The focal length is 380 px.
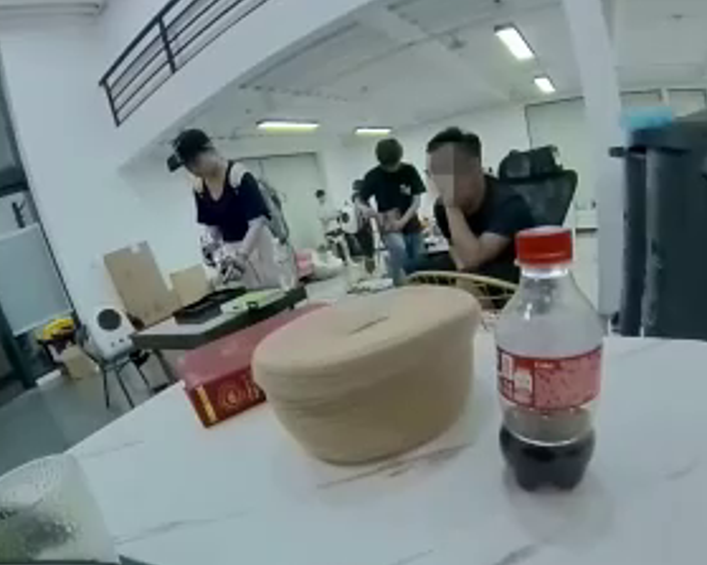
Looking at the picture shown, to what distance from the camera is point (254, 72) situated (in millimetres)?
3507

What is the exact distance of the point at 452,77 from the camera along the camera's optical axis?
4.999 metres

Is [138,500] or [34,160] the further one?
[34,160]

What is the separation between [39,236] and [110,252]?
95.3cm

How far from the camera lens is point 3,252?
148.76 inches

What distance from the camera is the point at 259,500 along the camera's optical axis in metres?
0.257

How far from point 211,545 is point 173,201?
19.784 feet

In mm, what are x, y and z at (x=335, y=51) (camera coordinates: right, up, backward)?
(-137, 2261, -3710)

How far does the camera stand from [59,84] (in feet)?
13.921

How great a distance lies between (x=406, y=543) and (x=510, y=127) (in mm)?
6618

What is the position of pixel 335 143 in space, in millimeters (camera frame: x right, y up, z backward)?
(-268, 2308, -6493)

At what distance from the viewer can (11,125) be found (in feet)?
12.910

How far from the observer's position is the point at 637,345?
15.03 inches

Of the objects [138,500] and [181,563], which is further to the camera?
[138,500]

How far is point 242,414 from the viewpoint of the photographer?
407 millimetres

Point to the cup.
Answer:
[29, 510]

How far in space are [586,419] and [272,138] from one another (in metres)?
6.489

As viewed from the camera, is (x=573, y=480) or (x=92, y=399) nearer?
(x=573, y=480)
